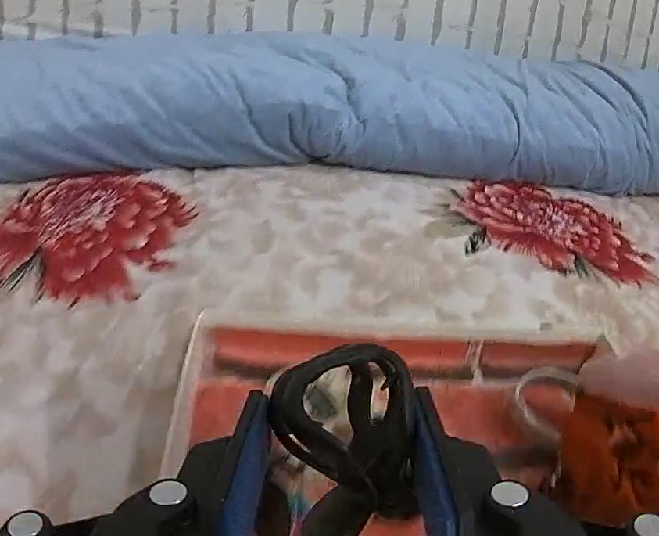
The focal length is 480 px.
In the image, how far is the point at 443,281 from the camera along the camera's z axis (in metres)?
0.454

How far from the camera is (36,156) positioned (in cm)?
54.2

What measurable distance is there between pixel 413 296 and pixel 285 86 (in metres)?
0.345

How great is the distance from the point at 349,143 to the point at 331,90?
0.263 feet

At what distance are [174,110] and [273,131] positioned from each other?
5.22 inches

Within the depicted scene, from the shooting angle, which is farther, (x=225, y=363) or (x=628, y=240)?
(x=628, y=240)

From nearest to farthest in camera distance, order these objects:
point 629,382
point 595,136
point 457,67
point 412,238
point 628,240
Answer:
point 629,382 → point 412,238 → point 628,240 → point 595,136 → point 457,67

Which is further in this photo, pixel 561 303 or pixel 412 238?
pixel 412 238

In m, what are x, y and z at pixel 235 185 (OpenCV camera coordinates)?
(-0.116, -0.102, 0.589)

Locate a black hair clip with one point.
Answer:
(345, 437)

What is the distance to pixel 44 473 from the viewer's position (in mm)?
236

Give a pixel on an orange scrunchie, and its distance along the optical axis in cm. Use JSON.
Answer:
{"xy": [611, 460], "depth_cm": 23.8}

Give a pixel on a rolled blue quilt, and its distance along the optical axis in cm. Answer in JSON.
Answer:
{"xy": [291, 108], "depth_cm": 60.0}

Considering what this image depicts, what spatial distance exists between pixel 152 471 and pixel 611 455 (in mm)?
277

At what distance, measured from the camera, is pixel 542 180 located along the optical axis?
0.693 metres

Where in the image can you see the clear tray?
(181, 405)

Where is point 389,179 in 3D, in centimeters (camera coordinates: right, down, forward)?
(8.2, -12.2, 65.5)

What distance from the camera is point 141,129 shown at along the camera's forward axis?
1.864 ft

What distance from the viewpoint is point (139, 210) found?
1.694ft

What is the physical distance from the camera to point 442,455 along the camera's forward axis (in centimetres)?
8.6

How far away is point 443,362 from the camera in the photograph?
1.183 ft
